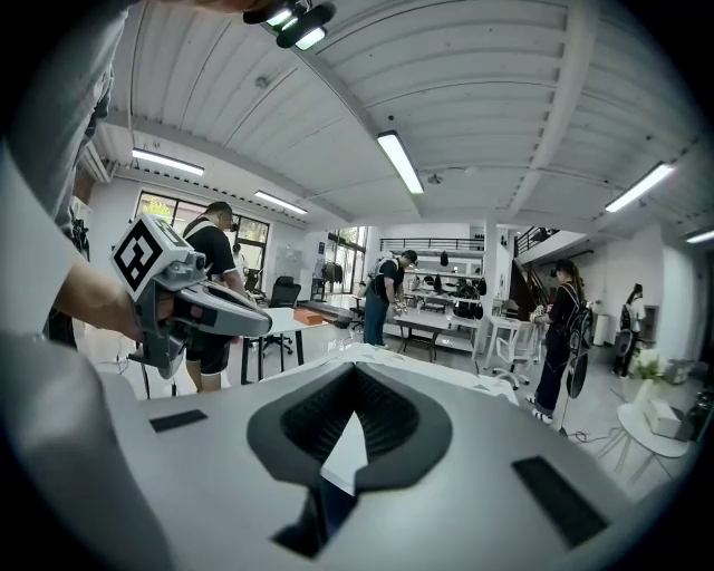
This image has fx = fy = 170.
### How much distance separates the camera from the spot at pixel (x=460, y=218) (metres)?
3.11

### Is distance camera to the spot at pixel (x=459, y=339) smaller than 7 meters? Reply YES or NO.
YES.

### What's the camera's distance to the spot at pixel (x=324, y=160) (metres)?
2.21

